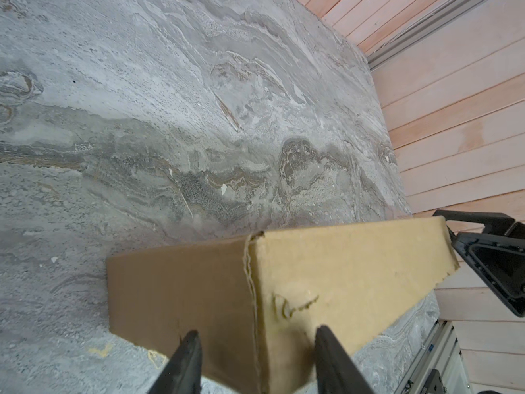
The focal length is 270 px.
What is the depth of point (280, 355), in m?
0.093
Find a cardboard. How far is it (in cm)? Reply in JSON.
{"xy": [253, 289], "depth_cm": 9.5}
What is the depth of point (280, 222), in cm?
34.7
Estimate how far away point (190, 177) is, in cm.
27.1
